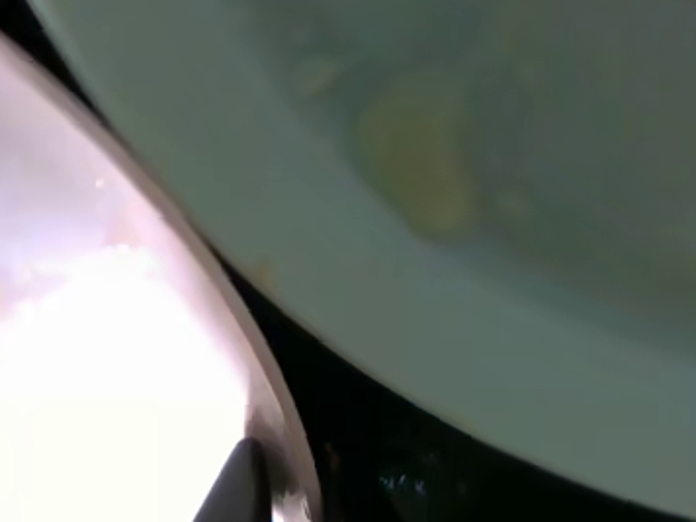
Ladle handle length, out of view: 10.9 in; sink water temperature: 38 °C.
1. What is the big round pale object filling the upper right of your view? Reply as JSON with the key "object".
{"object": "plate or shallow dish"}
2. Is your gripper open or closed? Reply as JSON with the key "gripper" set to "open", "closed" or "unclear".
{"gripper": "unclear"}
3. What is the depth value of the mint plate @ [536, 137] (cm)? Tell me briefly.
In this image, the depth of the mint plate @ [536, 137] is roughly 7.7 cm.
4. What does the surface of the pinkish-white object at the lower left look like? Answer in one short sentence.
It looks smooth and shiny, with a very bright glare across it.
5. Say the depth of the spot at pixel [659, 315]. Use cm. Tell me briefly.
The camera sees the spot at pixel [659, 315] at a depth of 8.4 cm.
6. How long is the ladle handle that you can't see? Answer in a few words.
10.9 in
